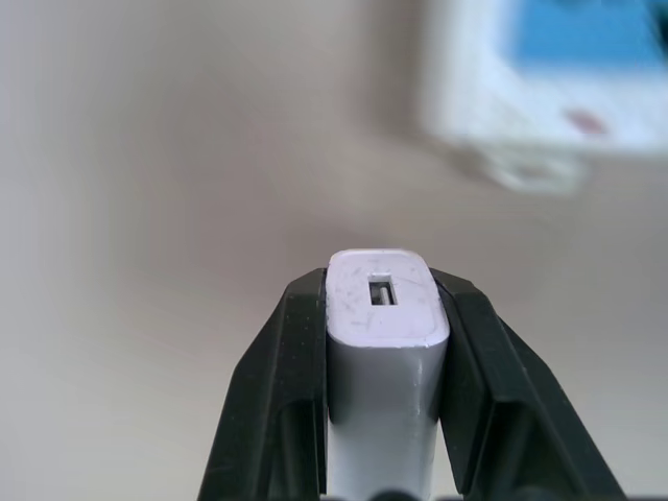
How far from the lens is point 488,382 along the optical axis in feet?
0.199

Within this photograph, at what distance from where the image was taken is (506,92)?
0.094 meters

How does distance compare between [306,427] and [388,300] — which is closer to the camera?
[306,427]

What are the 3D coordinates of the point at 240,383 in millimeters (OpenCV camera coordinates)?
(-14, 20, 62)

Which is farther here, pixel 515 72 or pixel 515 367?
pixel 515 72

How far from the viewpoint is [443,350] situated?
0.070 m

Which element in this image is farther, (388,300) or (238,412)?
(388,300)

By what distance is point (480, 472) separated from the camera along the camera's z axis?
6.5 cm

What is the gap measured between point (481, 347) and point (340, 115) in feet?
0.259

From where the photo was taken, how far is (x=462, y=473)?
2.71 inches

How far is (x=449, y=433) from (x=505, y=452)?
12 mm

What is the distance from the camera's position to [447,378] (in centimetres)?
7.3

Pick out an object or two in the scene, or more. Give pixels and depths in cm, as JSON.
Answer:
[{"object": "white charger", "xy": [382, 312], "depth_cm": 7.6}]

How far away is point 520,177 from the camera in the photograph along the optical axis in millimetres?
109

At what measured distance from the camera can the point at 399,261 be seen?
0.298ft

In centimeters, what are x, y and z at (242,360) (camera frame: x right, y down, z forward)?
(-1.5, 1.7, 6.6)

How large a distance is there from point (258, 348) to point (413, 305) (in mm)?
29
